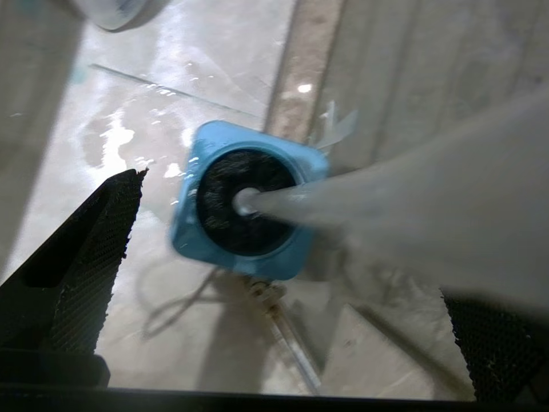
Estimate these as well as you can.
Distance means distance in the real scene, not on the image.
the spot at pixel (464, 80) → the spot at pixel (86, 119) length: 17.4 inches
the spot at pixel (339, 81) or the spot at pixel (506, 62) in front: The spot at pixel (339, 81)
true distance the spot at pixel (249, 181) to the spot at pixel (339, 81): 7.6 inches
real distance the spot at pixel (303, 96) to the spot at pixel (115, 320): 13.0 inches
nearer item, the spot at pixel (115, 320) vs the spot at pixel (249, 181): The spot at pixel (249, 181)
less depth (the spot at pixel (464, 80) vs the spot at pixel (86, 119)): The spot at pixel (86, 119)
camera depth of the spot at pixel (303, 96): 15.1 inches
